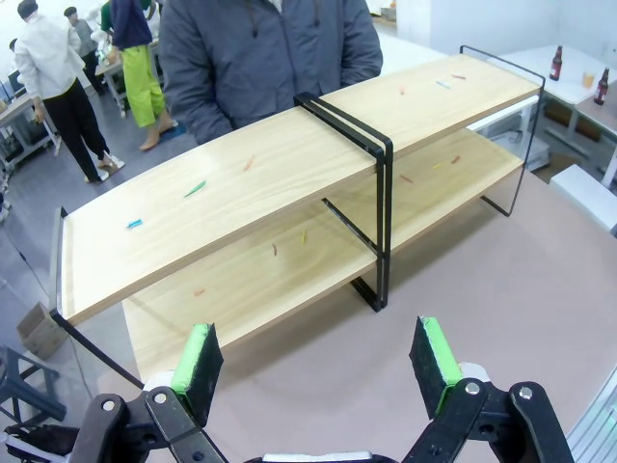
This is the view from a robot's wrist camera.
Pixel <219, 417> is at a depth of 54.1 centimetres.
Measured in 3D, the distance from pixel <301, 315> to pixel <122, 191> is 39.1 centimetres.
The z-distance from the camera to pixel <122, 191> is 44.1 centimetres.
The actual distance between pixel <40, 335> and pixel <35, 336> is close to 3.5 centimetres.
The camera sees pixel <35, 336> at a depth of 133.3 centimetres.
